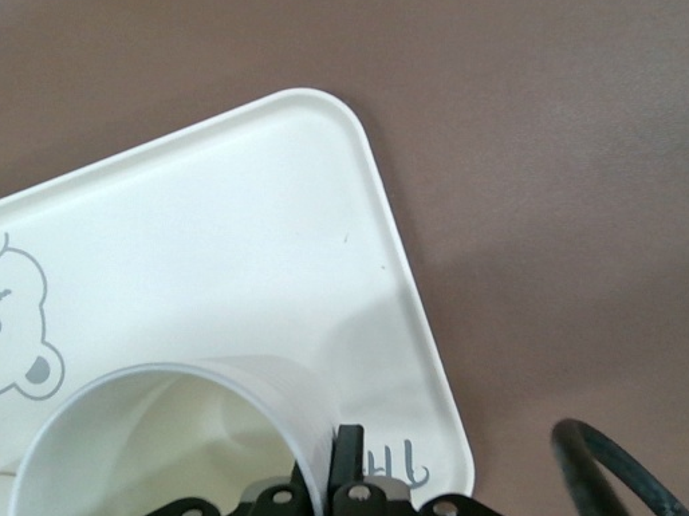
- true distance the surface at (189, 416) to the surface at (429, 105): 0.175 metres
- the surface at (91, 315) depth from viewpoint: 0.275 metres
- Euclidean the surface at (555, 327)–the surface at (144, 119): 0.231 metres
- the surface at (144, 119) distance from viewpoint: 0.271 metres
- the surface at (555, 327) depth estimate: 0.244 metres
- distant one of the surface at (611, 217), the surface at (189, 416): the surface at (611, 217)
- the surface at (97, 287) distance from lens: 0.274 metres
